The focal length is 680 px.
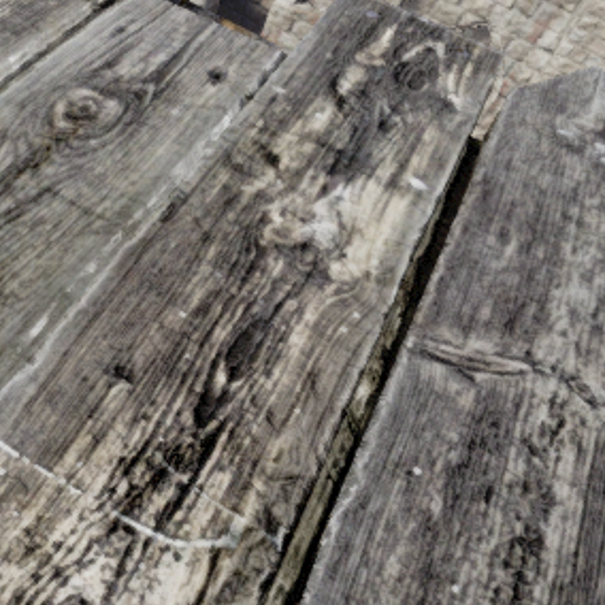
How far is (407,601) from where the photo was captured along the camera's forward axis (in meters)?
1.16

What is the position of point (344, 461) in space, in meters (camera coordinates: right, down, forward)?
(0.06, 0.27, 1.36)

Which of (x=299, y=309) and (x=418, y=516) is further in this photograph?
(x=299, y=309)

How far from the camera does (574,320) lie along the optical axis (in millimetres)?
1607

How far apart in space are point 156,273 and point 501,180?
3.09 feet

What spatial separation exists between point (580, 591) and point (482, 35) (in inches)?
621

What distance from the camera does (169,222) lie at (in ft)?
5.03

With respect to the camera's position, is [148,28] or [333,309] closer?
[333,309]

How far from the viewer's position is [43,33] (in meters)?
1.79

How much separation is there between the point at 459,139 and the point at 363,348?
0.75 meters

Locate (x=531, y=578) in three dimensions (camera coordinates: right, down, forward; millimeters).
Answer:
(345, 411, 1245)

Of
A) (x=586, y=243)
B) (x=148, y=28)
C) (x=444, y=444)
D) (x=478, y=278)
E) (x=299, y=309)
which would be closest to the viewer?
(x=444, y=444)

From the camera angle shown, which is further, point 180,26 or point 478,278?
point 180,26

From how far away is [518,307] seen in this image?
1.58 m

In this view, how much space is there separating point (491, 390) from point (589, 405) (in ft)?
0.65

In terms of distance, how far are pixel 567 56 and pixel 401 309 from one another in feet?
48.0

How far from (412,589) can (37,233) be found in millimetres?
967

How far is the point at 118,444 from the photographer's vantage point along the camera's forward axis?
1.24 metres

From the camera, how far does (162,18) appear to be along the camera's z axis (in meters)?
1.95

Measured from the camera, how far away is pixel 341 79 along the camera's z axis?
1.94 metres

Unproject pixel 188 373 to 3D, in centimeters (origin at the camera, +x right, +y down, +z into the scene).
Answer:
(-22, 13, 134)

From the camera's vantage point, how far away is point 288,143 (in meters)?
1.76

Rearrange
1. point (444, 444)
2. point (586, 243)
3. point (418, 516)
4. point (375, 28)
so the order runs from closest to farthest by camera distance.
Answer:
point (418, 516), point (444, 444), point (586, 243), point (375, 28)
